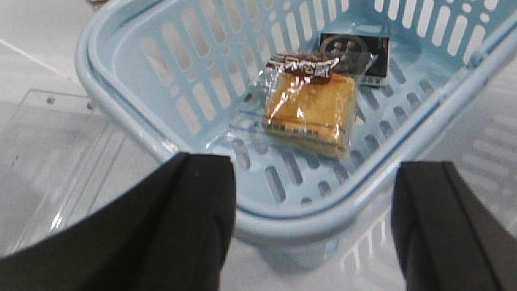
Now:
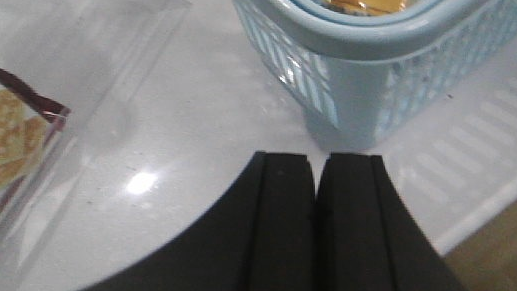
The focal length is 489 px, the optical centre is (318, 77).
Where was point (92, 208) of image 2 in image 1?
out of view
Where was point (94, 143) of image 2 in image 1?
out of view
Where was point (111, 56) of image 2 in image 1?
[53, 197]
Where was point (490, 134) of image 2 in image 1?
hidden
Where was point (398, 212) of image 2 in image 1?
on the gripper
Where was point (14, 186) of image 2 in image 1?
out of view
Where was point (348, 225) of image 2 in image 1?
on the gripper
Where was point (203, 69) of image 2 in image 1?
hidden
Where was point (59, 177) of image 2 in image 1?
out of view
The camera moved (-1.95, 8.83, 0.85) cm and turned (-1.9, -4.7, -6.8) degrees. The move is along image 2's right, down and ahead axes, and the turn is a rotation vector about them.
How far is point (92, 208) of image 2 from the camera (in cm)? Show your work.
Match in image 1: out of view, so can't triangulate
Estimated depth ≈ 38.5 cm
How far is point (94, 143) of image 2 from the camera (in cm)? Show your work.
Match in image 1: out of view, so can't triangulate
Estimated depth ≈ 41.9 cm
